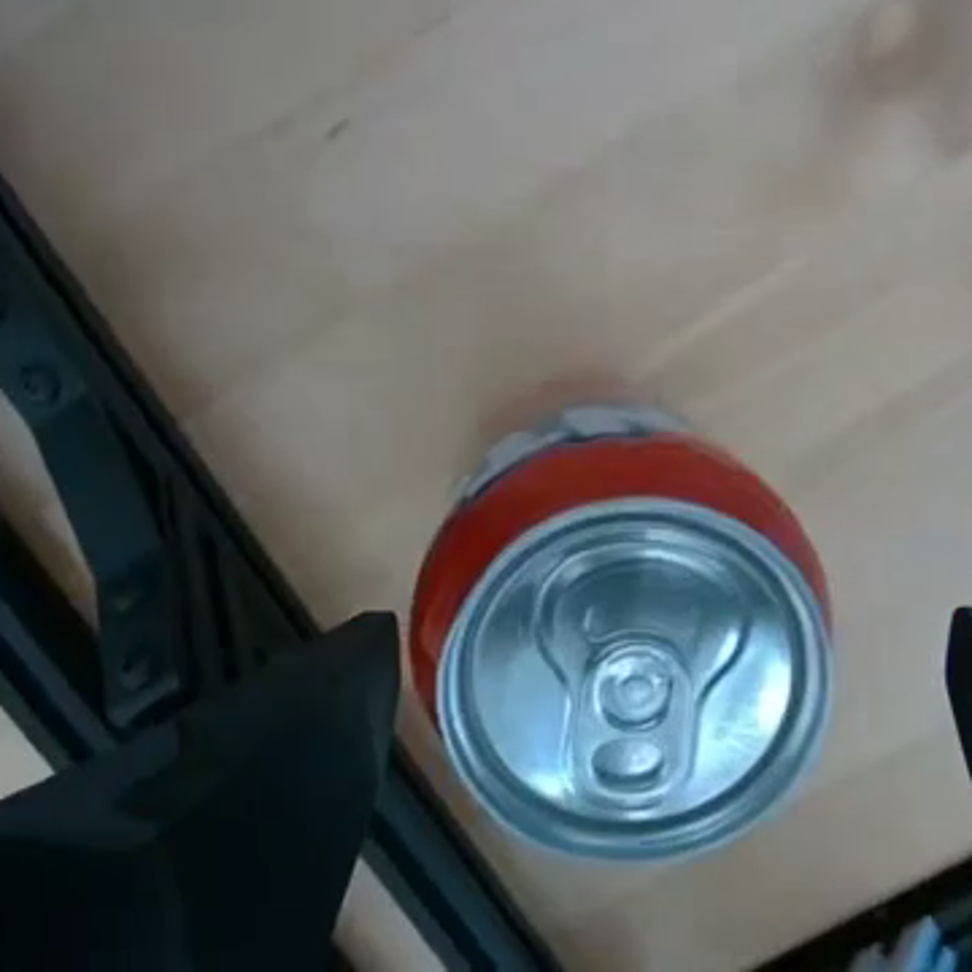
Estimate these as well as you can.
Operator: Suppose I flip the picture like a mirror. Where does the can near <622, 649> land relative to the black frame rail near <201, 608>: right or left?
Robot: left
Operator: If this photo were turned upside down, would the black frame rail near <201, 608> show up to the left or right of the can near <622, 649>?
Robot: right
Operator: If the can near <622, 649> were put where the black frame rail near <201, 608> is and the black frame rail near <201, 608> where the can near <622, 649> is, would the black frame rail near <201, 608> be moving away from the camera?
Robot: no
